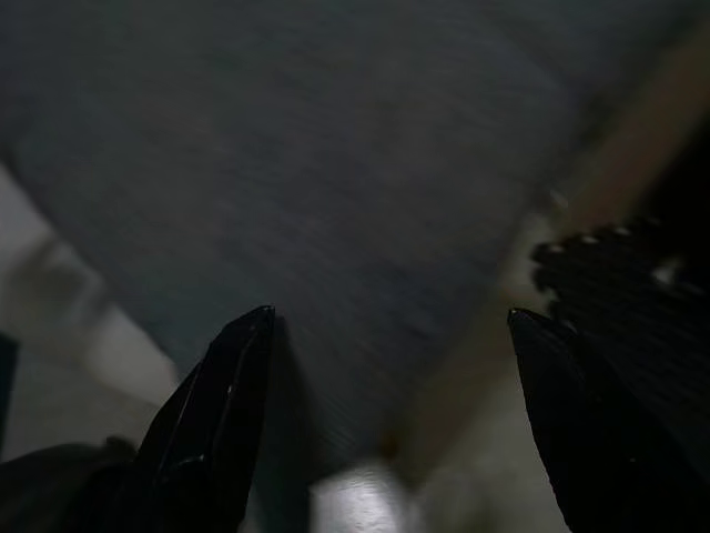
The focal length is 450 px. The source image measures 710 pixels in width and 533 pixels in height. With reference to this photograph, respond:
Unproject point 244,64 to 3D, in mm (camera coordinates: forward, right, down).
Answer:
(139, -34, -60)

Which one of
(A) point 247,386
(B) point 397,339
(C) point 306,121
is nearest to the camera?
(A) point 247,386

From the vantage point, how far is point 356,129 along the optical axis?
0.415ft

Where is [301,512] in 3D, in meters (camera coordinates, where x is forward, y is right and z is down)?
(0.101, -0.012, 0.056)

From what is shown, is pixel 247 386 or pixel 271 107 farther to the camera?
pixel 271 107

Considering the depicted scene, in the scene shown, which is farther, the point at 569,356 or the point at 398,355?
the point at 398,355

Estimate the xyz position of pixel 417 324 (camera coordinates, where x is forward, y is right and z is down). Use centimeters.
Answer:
(10.7, 1.5, 1.5)

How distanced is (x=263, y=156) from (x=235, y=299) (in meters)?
0.041

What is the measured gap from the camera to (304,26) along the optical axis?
0.140 metres

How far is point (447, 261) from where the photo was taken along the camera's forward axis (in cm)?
11.0

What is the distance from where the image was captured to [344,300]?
0.110m

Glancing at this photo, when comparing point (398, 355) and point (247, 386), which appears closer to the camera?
point (247, 386)

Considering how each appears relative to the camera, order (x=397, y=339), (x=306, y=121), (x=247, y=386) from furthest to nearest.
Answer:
(x=306, y=121), (x=397, y=339), (x=247, y=386)

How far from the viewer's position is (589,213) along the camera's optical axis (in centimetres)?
84.7

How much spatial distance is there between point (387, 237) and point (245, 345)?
0.154ft

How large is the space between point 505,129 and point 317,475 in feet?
0.329

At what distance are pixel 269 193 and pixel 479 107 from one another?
6.3 cm

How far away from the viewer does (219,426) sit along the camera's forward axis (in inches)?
2.79

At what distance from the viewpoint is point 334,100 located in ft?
0.429

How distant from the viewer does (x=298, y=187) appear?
122 millimetres

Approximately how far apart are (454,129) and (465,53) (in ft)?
0.084

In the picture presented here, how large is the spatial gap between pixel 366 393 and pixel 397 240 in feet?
0.130

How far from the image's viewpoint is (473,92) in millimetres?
127
